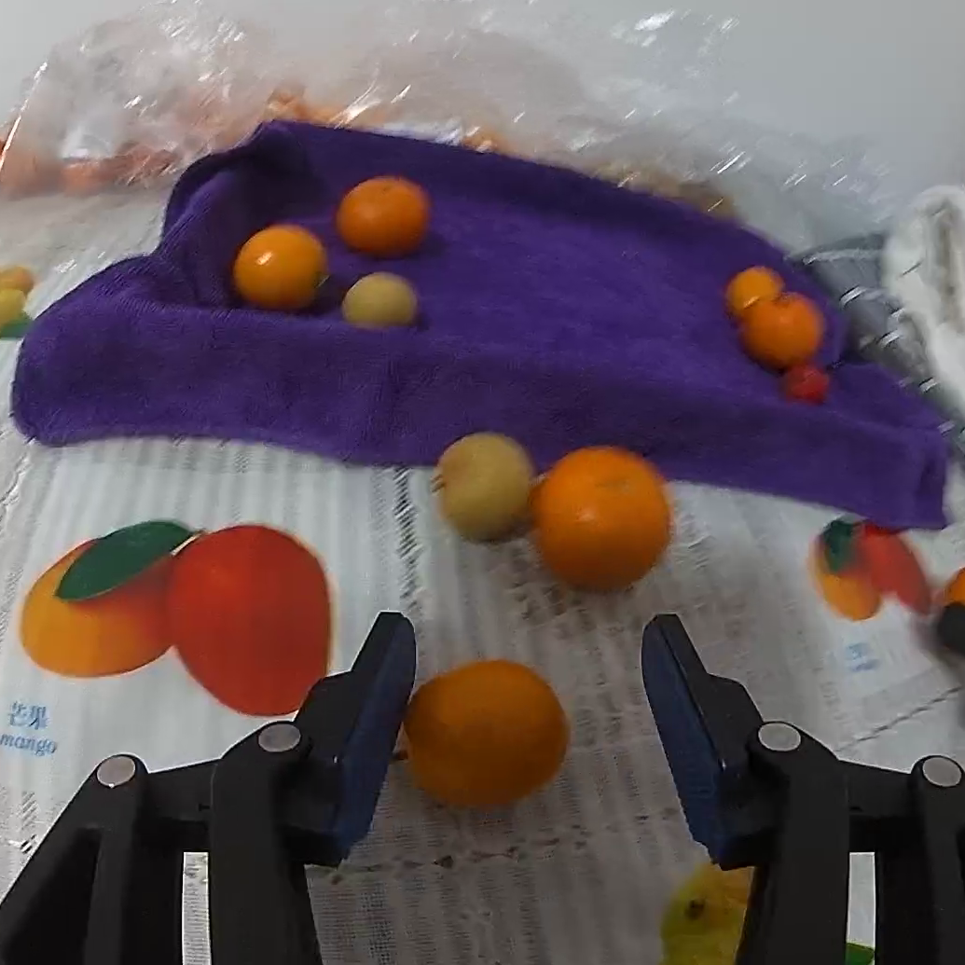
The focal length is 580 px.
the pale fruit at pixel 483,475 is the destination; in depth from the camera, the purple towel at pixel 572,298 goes closer
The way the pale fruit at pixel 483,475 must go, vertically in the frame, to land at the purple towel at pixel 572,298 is up.
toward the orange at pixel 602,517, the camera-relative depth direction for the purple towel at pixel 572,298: closer
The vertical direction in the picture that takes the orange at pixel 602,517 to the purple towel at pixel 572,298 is up.
